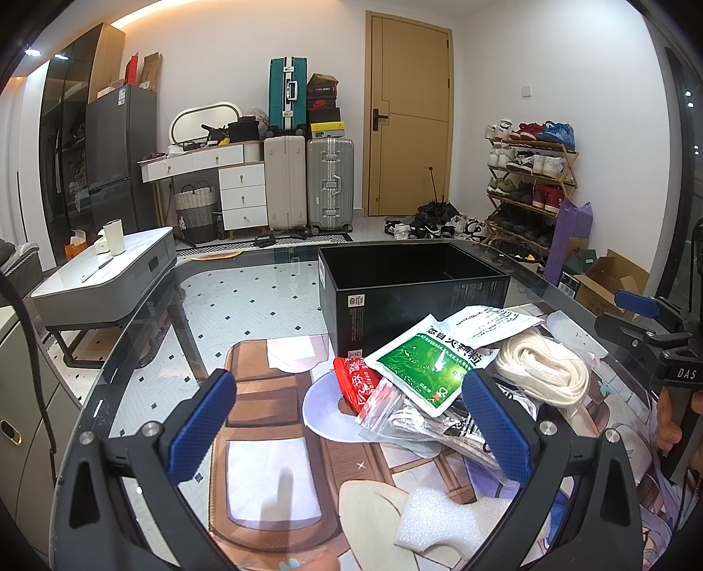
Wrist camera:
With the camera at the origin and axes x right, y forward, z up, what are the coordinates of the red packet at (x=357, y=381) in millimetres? (5, 183, -63)
